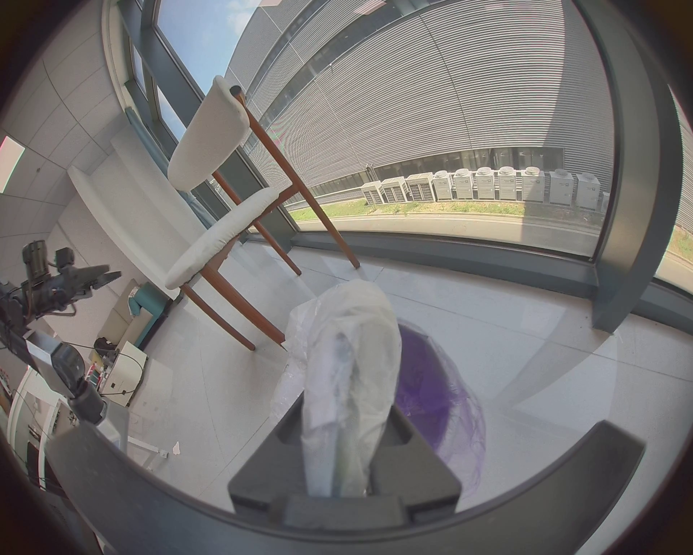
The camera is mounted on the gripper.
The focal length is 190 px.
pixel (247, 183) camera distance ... 95.1 cm
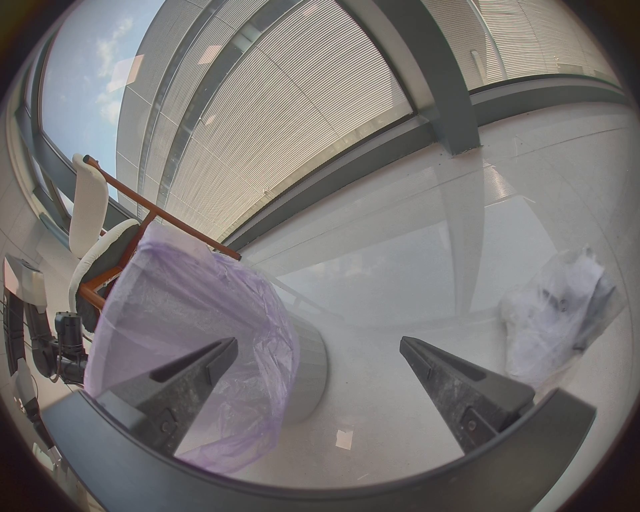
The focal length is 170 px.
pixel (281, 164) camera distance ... 50.2 cm
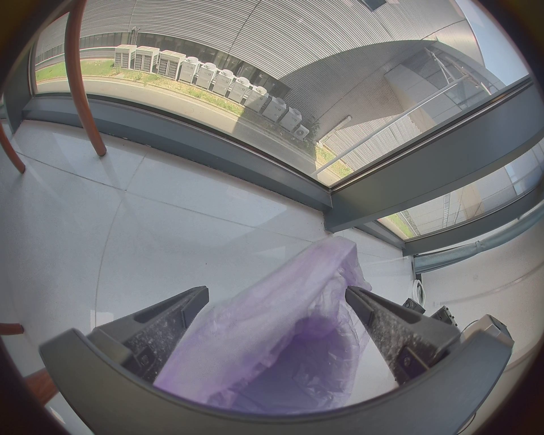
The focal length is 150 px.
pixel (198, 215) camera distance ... 33.4 cm
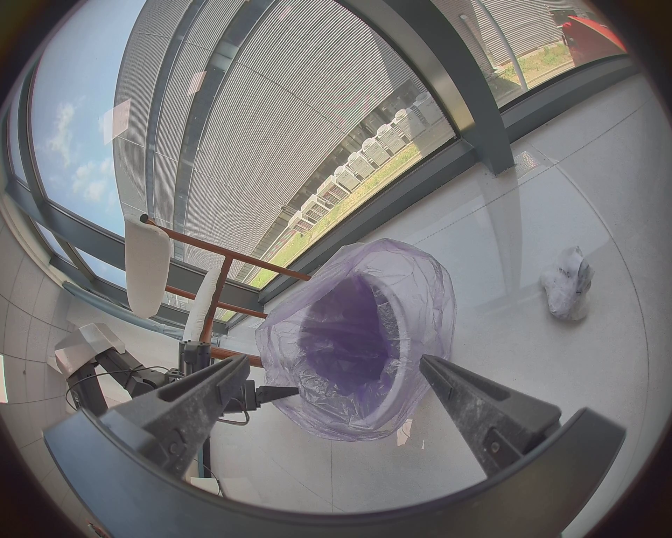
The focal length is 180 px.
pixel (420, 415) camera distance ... 30.5 cm
